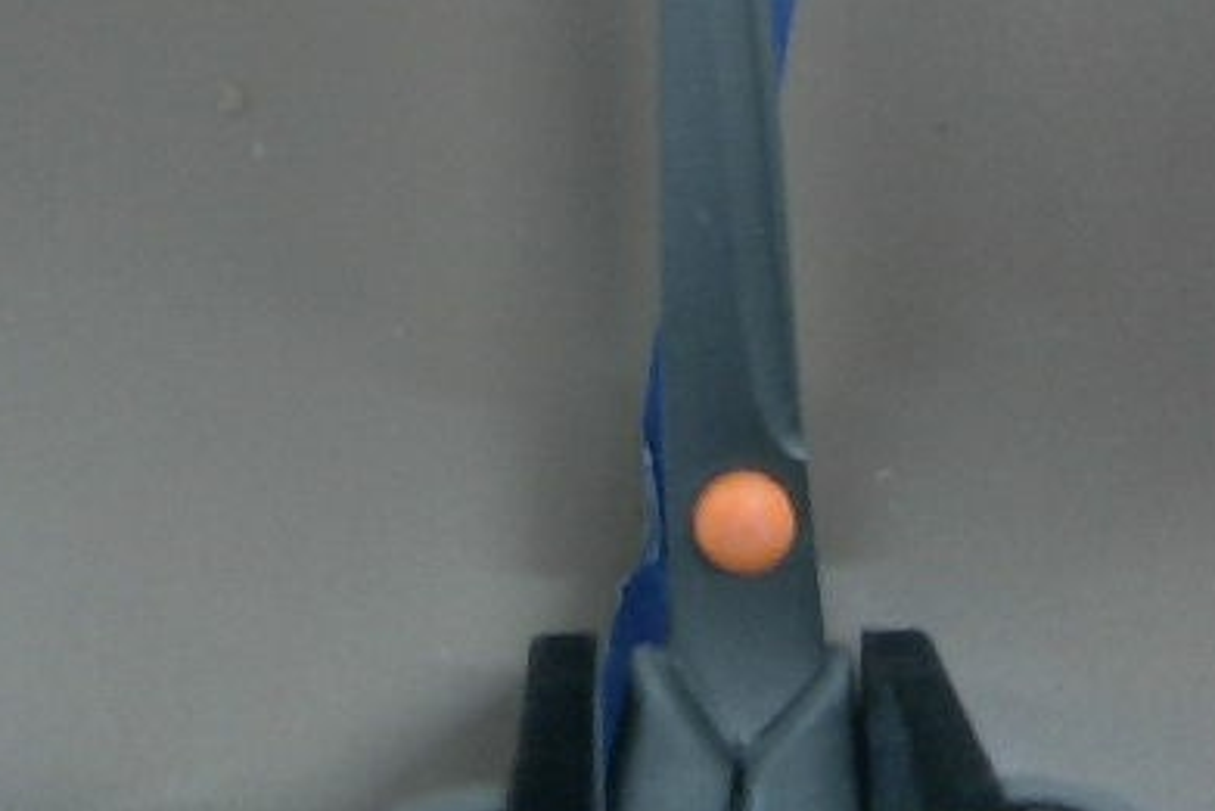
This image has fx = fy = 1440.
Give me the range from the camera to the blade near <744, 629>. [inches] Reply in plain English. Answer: From the viewpoint of this photo, the blade near <744, 629> is 5.7 in away.
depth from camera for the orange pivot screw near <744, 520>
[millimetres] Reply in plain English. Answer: Looking through the camera, the orange pivot screw near <744, 520> is about 143 mm away.
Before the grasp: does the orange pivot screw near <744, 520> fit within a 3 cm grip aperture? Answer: yes
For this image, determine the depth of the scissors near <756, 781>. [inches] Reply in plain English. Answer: From the lens, the scissors near <756, 781> is about 5.5 in away.
